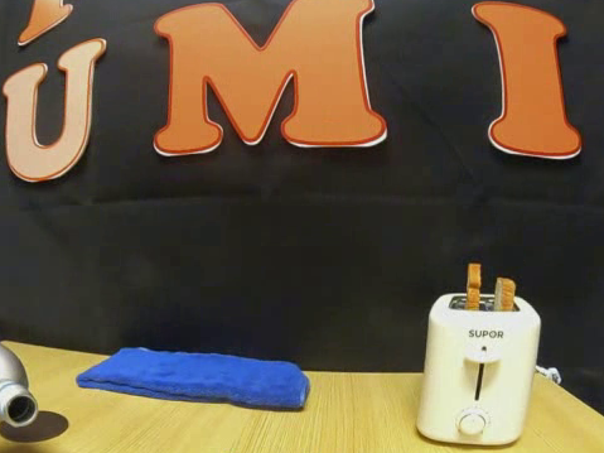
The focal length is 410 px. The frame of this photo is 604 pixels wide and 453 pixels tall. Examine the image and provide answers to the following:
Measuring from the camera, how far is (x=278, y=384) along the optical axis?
1.695 feet

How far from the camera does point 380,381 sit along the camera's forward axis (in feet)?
1.850

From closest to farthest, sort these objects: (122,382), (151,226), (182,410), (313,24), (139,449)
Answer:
(139,449), (182,410), (122,382), (313,24), (151,226)

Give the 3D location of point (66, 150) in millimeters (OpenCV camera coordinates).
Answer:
(-435, -179, 659)

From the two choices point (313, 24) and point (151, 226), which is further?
point (151, 226)

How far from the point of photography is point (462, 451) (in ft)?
1.084

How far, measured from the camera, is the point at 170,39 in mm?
617

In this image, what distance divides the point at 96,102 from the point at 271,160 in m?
0.364

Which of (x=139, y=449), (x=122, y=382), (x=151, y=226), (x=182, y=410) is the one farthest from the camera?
(x=151, y=226)

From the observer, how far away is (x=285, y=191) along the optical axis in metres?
0.594

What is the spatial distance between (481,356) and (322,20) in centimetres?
56.5

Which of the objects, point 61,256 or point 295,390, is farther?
point 61,256

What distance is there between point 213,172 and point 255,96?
0.489 feet

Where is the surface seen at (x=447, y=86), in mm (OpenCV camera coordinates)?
(209, -233, 525)

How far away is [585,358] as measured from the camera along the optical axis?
0.497 m

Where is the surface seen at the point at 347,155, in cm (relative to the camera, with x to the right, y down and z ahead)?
(6.6, -11.6, 57.0)

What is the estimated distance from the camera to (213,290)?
0.624m

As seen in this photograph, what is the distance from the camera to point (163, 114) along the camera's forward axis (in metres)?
0.622

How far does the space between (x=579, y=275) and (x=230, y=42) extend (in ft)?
2.216

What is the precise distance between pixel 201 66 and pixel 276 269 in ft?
1.305

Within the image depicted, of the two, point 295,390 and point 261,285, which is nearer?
point 295,390

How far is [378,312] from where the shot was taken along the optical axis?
1.909 ft

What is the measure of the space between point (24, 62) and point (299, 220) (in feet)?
2.484
